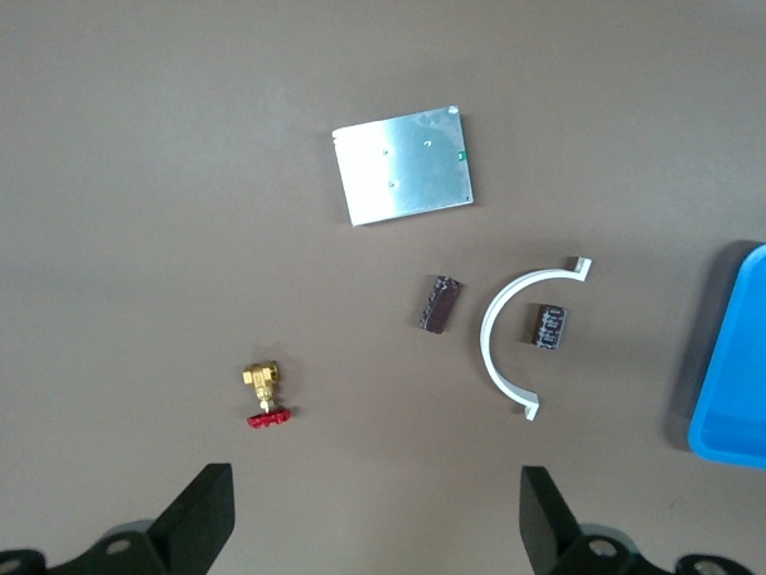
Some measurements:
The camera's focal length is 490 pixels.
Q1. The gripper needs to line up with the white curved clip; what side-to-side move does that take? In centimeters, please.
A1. That's 13.9 centimetres right.

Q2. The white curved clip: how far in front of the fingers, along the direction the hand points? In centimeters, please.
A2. About 40.6 centimetres.

